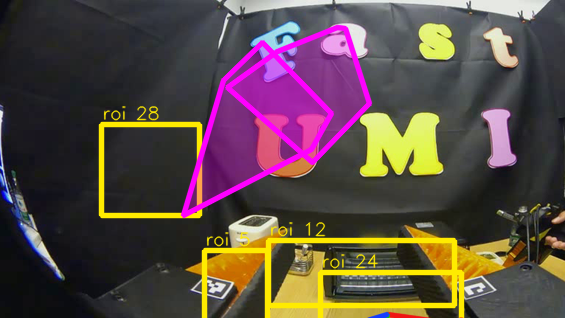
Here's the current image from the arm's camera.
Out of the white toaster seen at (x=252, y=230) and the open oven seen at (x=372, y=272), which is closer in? open oven
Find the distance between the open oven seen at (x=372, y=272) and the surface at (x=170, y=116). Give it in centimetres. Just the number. 94.6
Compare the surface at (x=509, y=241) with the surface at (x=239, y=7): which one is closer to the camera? surface at (x=509, y=241)
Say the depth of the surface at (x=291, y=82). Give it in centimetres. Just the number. 101.7
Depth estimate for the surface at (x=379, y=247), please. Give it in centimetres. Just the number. 44.4
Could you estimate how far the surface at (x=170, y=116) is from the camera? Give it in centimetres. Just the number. 88.7
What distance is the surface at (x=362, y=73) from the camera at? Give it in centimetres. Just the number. 92.1
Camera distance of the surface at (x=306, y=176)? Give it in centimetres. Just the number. 94.8
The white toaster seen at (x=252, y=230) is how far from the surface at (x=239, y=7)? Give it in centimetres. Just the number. 136.6
